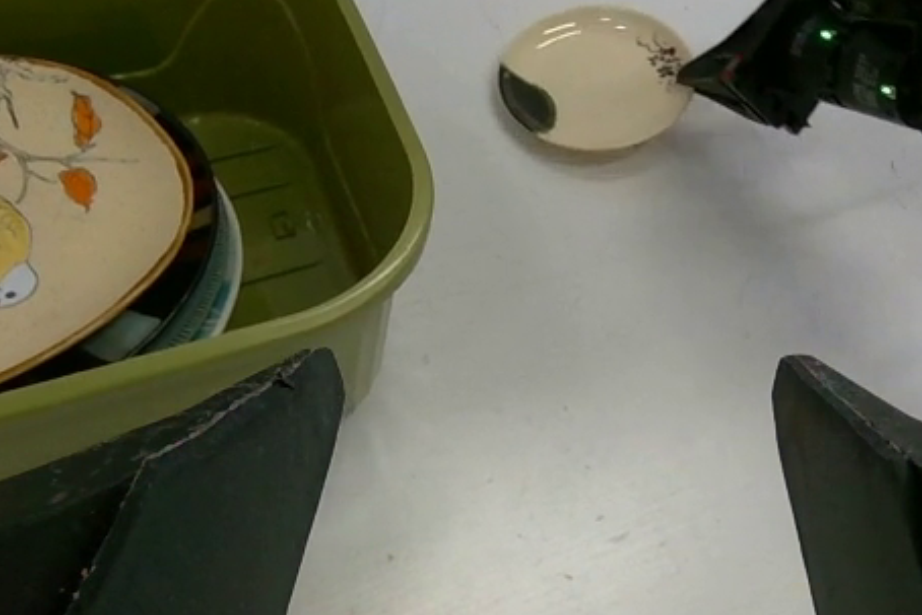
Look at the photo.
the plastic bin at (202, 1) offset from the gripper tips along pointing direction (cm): 32
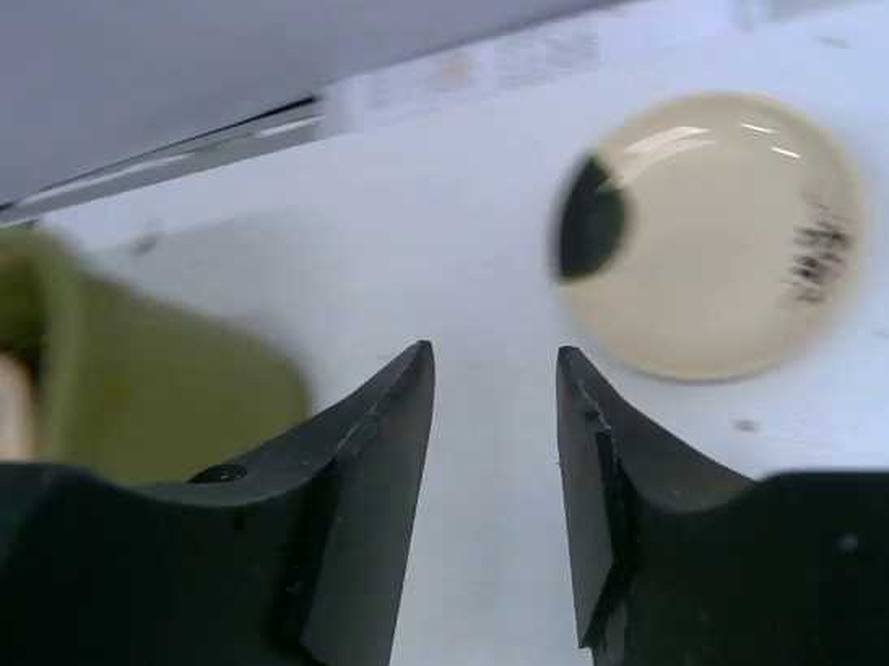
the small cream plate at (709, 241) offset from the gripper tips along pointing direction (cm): 14
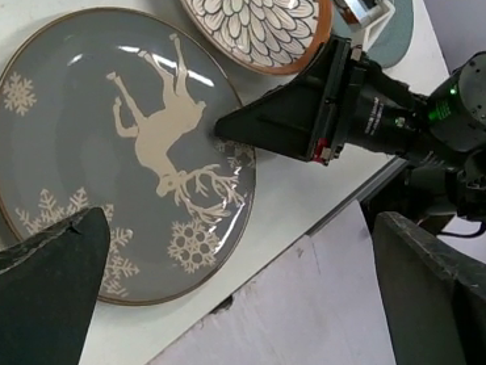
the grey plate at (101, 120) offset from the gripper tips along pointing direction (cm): 18
